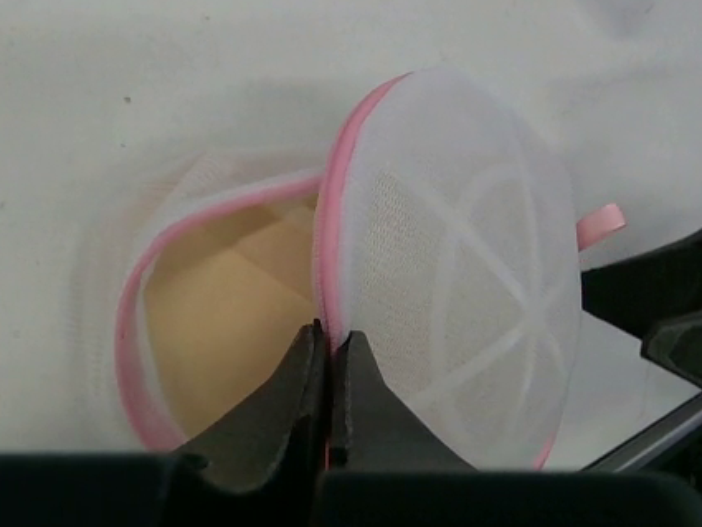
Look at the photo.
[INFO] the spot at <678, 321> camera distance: 219 mm
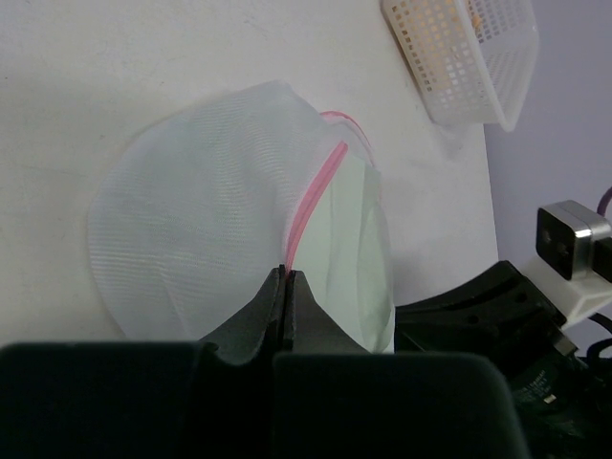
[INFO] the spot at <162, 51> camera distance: 268 mm
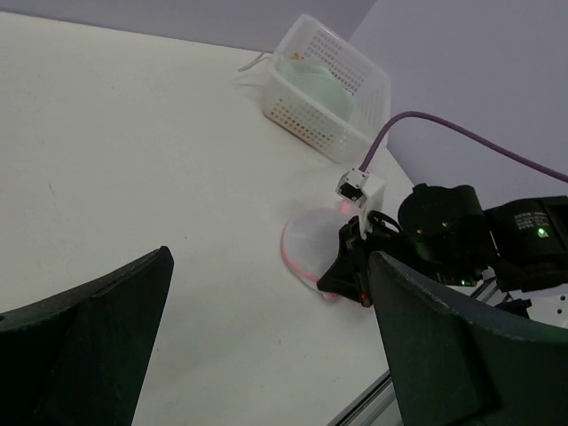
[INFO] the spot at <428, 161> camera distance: 857 mm
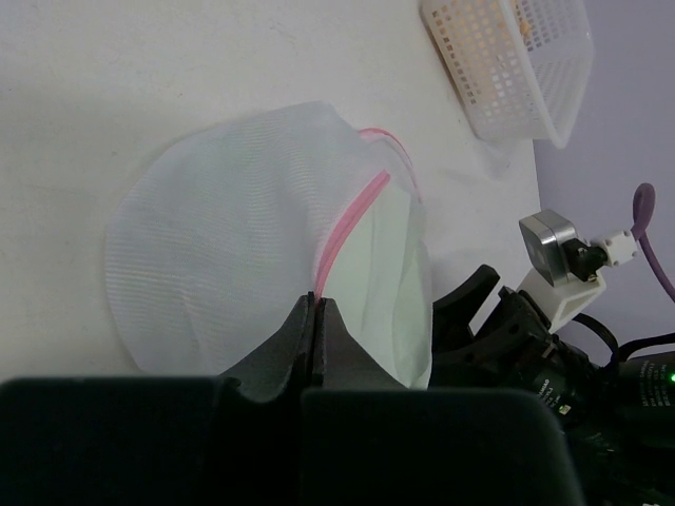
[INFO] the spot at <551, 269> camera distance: 263 mm
